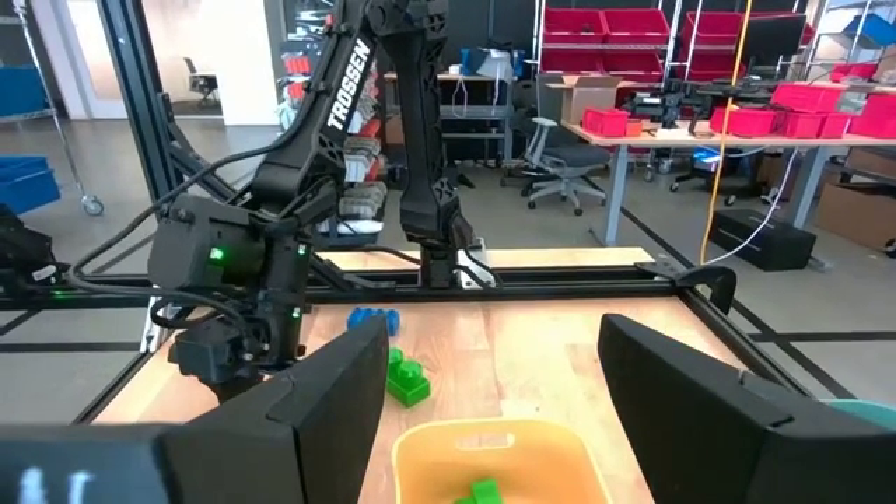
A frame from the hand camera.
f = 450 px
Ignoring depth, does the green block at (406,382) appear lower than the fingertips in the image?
Yes
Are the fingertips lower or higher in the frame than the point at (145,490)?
Higher
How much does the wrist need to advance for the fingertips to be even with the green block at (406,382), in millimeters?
295 millimeters
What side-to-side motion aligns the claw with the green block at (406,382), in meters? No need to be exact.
Left: 0.06 meters
